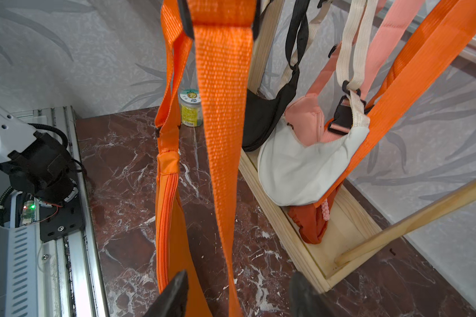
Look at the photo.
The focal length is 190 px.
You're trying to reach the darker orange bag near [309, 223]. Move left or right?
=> right
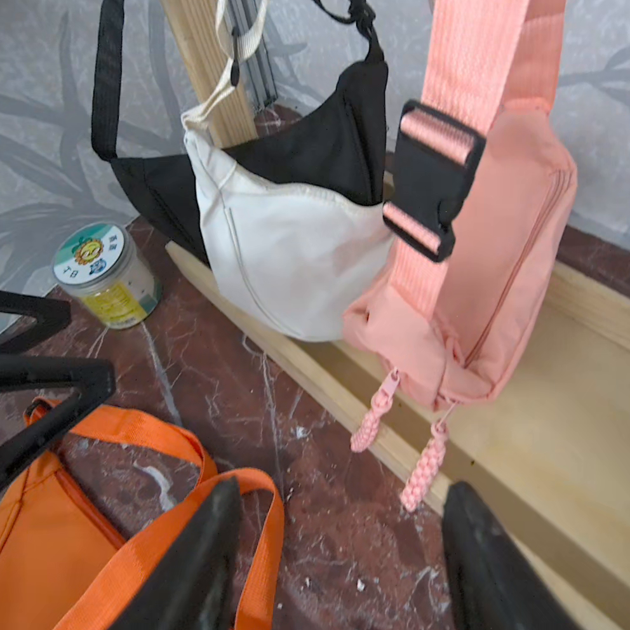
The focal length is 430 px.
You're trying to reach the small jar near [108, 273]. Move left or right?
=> left
